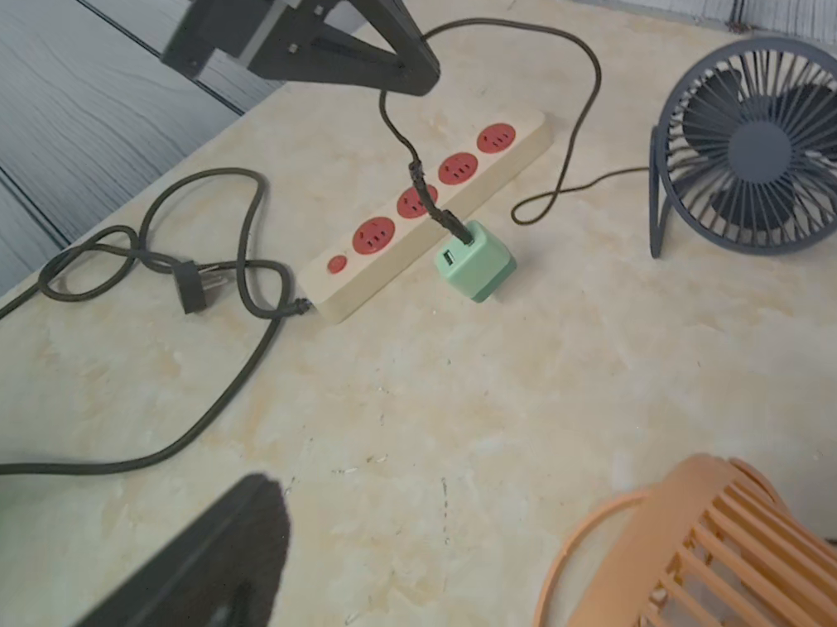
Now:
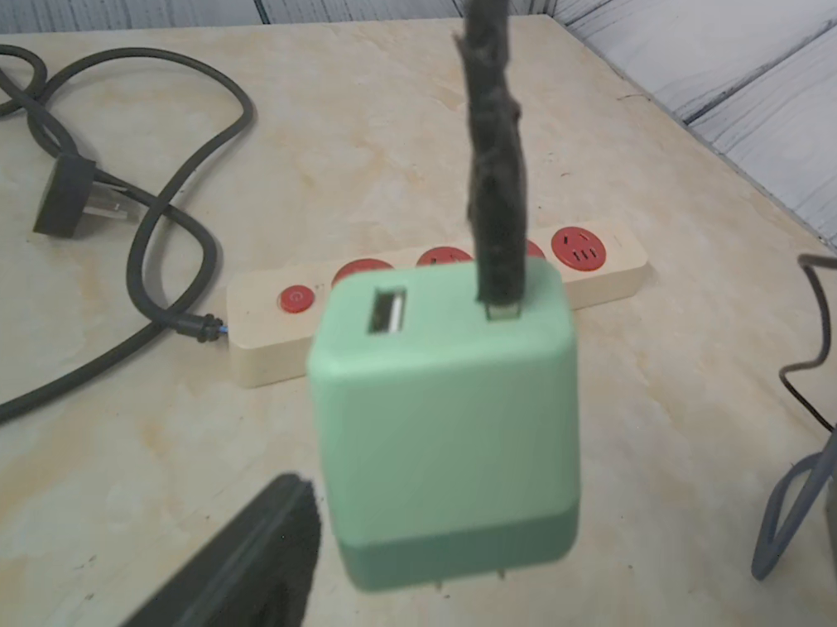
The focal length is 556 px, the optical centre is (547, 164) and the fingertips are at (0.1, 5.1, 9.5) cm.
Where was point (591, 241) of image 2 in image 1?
[503, 128]
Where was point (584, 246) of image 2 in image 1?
[499, 135]
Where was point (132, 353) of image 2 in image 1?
[271, 339]
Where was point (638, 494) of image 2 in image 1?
[580, 255]
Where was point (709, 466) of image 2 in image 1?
[622, 217]
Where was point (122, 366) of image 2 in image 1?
[269, 347]
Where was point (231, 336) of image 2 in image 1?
[313, 302]
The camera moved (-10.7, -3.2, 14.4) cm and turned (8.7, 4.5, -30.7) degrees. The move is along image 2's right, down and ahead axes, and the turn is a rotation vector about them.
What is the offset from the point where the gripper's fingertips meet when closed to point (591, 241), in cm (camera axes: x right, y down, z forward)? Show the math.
Same point in image 1: (503, 128)
Lens distortion: small
With the camera's turn undone = (503, 128) rotated by (-8.7, -4.5, 30.7) degrees = (463, 180)
Shift in x = 463 - 591 = -128 px
Pixels from centre = 463 - 547 = -84 px
Depth = (focal length * move right - pixels from centre * move ahead) / shift = (556 * (-10.7) - (-84) * 14.4) / (-128) = (-5949.2 - (-1209.6)) / (-128) = -4739.6 / (-128) = 37.0 cm
Right of the camera ~ 2.9 cm
Down from the camera ~ 4.8 cm
Offset = (right, down, depth) - fingertips = (2.9, 4.8, 37.0) - (0.1, 5.1, 9.5) = (2.8, -0.3, 27.5) cm
Is that point where the fingertips would close? no
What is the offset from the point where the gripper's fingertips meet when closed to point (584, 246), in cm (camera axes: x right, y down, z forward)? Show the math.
Same point in image 1: (499, 135)
Lens distortion: small
With the camera's turn undone = (499, 135) rotated by (-8.7, -4.5, 30.7) degrees = (456, 184)
Shift in x = 456 - 584 = -128 px
Pixels from centre = 456 - 547 = -91 px
Depth = (focal length * move right - pixels from centre * move ahead) / shift = (556 * (-10.7) - (-91) * 14.4) / (-128) = (-5949.2 - (-1310.4)) / (-128) = -4638.8 / (-128) = 36.2 cm
Right of the camera ~ 2.4 cm
Down from the camera ~ 5.0 cm
Offset = (right, down, depth) - fingertips = (2.4, 5.0, 36.2) - (0.1, 5.1, 9.5) = (2.3, -0.1, 26.7) cm
Is that point where the fingertips would close? no
